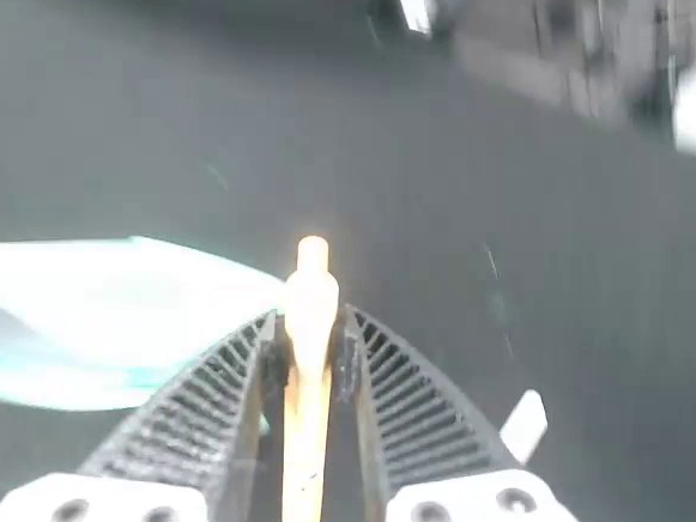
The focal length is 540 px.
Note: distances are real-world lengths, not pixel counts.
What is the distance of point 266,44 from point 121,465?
48.1 cm

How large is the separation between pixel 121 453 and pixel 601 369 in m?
0.353

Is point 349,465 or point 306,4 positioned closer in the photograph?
point 349,465

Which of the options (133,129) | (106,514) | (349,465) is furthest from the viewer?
(133,129)

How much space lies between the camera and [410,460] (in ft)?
0.296

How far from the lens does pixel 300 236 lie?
419mm

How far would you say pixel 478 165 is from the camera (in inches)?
17.38

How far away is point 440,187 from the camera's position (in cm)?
43.4

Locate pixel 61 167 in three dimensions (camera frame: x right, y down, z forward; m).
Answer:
(-0.238, -0.078, 0.452)

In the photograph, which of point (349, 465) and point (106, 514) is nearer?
point (106, 514)

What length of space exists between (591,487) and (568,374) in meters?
0.070

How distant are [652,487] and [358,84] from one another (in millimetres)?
373

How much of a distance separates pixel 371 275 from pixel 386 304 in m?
0.025

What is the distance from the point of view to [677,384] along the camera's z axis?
1.198 ft

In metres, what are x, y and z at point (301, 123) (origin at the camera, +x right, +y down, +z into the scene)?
(-0.040, -0.118, 0.464)

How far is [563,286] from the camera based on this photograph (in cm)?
39.6

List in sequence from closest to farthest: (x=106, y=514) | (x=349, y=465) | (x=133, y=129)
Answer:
(x=106, y=514)
(x=349, y=465)
(x=133, y=129)

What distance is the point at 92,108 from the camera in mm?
478

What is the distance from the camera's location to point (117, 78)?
49.2cm

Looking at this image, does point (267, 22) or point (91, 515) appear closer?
point (91, 515)

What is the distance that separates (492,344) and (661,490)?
130mm

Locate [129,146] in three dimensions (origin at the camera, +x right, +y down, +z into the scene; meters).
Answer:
(-0.185, -0.097, 0.459)

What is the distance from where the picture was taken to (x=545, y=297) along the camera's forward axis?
393 mm
